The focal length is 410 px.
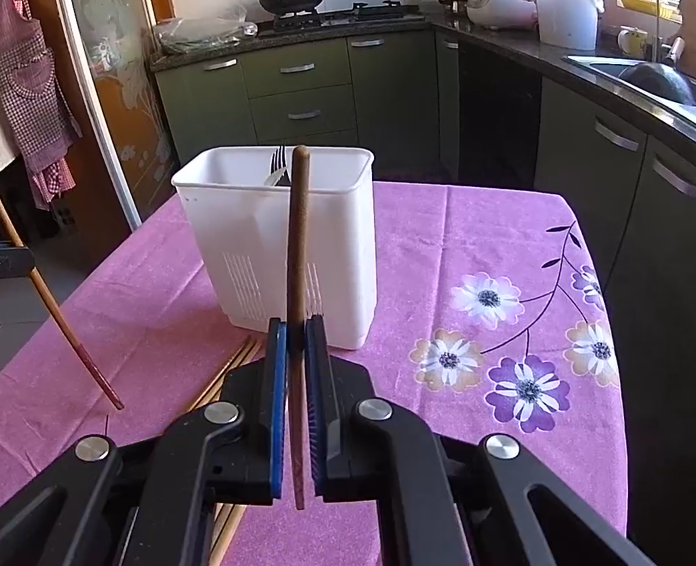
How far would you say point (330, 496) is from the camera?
0.07 metres

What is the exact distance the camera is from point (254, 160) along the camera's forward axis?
1.015 feet

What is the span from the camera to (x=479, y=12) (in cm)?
120.9

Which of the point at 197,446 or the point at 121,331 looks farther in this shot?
the point at 121,331

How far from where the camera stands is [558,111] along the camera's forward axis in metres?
0.84

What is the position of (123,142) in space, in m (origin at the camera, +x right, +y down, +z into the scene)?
(-0.816, -0.505, 1.279)

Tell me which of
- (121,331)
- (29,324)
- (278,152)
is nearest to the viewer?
(278,152)

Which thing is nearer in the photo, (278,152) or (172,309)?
(278,152)

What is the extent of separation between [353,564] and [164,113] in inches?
77.47

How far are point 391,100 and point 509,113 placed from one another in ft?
2.52

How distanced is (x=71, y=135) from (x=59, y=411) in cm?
123.4

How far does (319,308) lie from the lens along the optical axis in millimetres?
320

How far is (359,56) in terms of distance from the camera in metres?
1.58

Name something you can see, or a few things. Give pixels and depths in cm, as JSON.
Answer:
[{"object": "darker brown chopstick", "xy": [297, 247], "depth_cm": 11.8}]

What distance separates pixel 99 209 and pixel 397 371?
1433mm

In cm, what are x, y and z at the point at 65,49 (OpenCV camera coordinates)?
(-87.7, -72.4, 90.7)

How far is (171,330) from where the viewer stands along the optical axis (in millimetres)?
381

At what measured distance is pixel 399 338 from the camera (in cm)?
35.5
